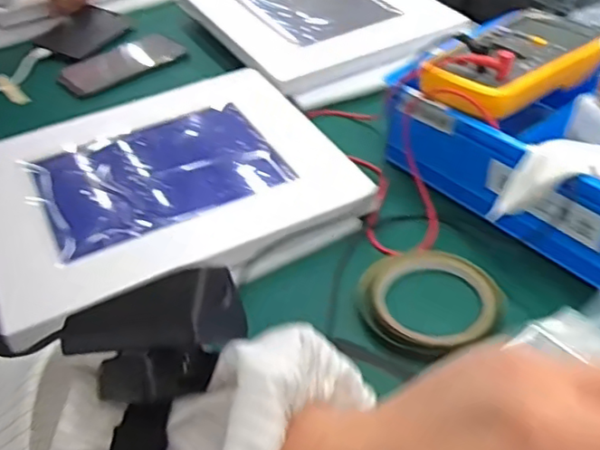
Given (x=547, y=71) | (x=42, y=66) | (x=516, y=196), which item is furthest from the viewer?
(x=42, y=66)

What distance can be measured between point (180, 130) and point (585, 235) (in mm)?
382

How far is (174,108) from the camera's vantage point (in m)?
0.644

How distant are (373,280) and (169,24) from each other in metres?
0.583

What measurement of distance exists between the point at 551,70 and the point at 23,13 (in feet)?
2.231

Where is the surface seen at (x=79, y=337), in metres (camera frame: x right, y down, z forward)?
(-0.088, 0.045, 0.247)

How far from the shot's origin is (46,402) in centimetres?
23.5

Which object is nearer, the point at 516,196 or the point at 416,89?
the point at 516,196

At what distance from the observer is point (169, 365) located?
0.728ft

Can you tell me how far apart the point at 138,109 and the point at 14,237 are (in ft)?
0.668

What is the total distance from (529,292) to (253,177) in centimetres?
24.7

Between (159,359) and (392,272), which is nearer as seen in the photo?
(159,359)

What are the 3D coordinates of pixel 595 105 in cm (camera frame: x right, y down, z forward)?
(21.5, -8.7, 44.9)

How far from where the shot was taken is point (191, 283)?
225 millimetres

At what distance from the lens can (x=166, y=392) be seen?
8.78 inches

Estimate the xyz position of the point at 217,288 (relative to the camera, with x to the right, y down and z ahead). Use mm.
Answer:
(-30, 24, 229)

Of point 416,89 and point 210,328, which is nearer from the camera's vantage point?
point 210,328

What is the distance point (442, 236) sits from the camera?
517 mm

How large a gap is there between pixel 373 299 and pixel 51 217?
281mm

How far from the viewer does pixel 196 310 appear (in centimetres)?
22.0

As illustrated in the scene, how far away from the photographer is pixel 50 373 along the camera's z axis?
23.9cm

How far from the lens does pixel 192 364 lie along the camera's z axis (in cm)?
22.8

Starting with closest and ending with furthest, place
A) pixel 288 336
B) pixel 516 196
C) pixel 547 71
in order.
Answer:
1. pixel 288 336
2. pixel 516 196
3. pixel 547 71
